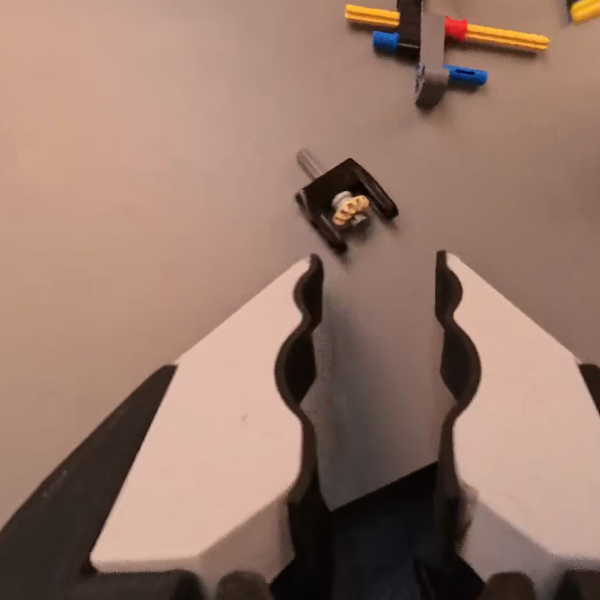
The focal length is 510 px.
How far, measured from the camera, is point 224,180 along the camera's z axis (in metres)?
0.171

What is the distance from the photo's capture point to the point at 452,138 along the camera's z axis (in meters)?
0.173

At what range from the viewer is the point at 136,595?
62 mm

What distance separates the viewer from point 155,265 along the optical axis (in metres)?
0.168

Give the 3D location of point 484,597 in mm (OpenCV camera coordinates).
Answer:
(21, 34, 54)

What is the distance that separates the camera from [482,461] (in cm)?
7.1

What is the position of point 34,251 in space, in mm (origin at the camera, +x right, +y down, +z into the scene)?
(-78, -14, 168)

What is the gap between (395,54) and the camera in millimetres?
176

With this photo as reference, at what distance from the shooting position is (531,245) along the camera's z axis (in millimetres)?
168

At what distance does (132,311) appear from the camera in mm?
166

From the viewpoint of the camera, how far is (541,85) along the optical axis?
17.5 cm
